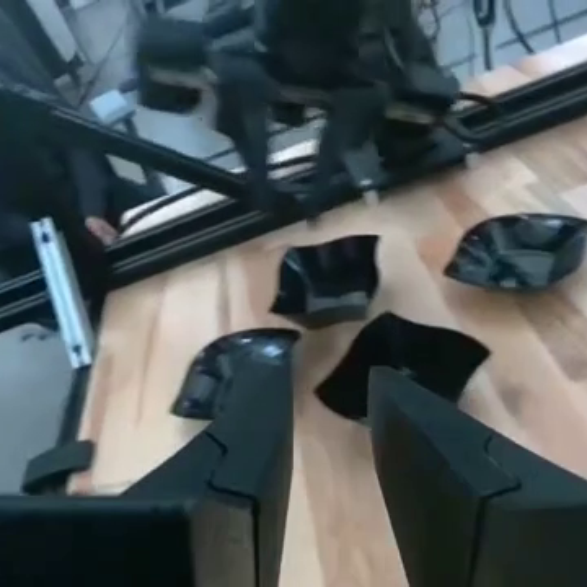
<question>How far am I from the glossy black plate at (250, 348), measured at the fingertips, in cm?</question>
<answer>Approximately 31.0 cm</answer>
<question>In a straight line, how far is the glossy black dish at (520, 250) from the fingertips, in cm?</question>
<answer>Approximately 32.3 cm</answer>
